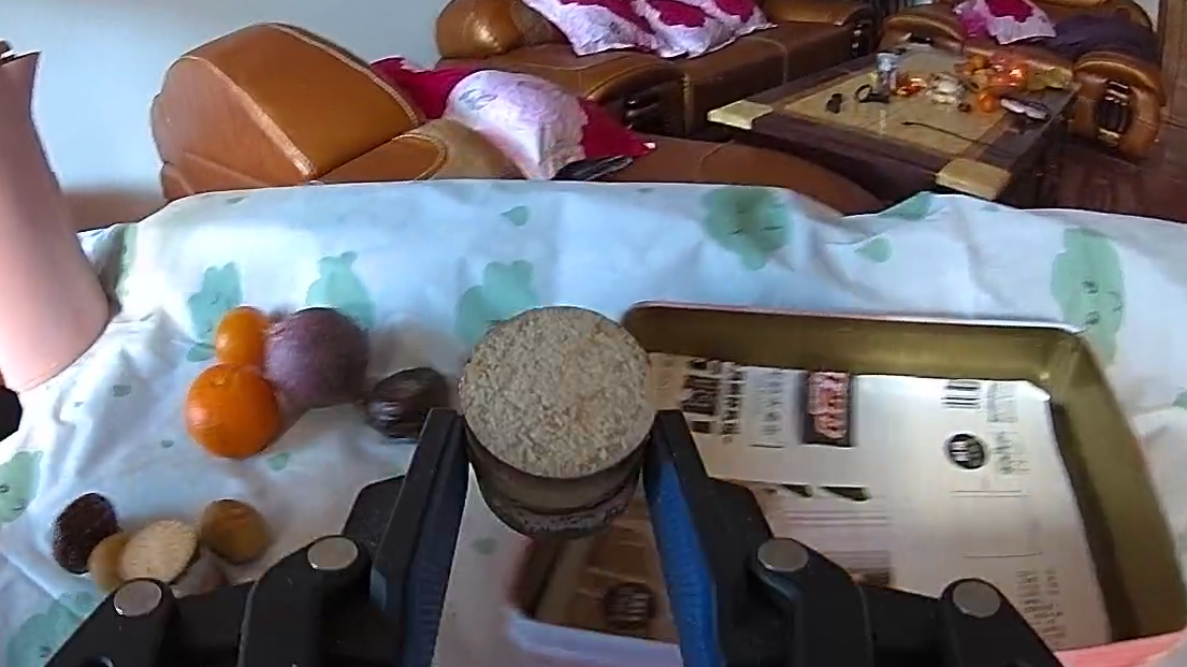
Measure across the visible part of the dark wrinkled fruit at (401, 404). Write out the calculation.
Actual span ≈ 3.5 cm
Edge pixels: (377, 428), (435, 371)
Apparent span = √((435 - 377)² + (428 - 371)²) = 81 px
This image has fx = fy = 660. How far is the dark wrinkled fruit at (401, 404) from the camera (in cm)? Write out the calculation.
Distance from the camera = focal length × actual span / apparent span = 660 × 3.5 / 81 = 28.5 cm
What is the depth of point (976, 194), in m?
1.125
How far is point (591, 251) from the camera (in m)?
0.302
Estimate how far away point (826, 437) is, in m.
0.241
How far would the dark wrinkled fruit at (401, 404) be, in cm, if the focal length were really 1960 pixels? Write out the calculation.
Distance from the camera = focal length × actual span / apparent span = 1960 × 3.5 / 81 = 84.7 cm
